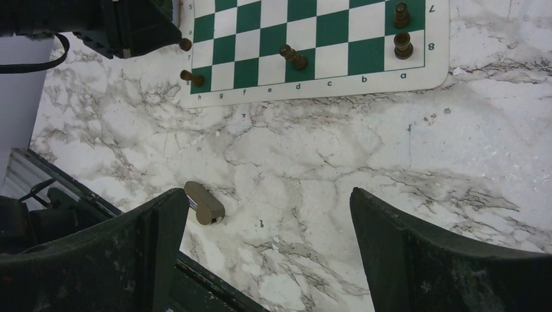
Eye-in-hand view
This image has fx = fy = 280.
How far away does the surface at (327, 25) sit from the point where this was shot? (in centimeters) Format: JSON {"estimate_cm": 31.6}
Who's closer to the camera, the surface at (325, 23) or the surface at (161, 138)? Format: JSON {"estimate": "surface at (325, 23)"}
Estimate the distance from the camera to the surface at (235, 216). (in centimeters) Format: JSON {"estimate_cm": 36.1}
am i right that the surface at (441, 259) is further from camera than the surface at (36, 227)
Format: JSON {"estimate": false}
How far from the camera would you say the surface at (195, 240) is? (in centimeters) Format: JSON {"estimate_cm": 38.8}
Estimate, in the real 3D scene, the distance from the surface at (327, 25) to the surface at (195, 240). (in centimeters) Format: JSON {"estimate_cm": 32.0}
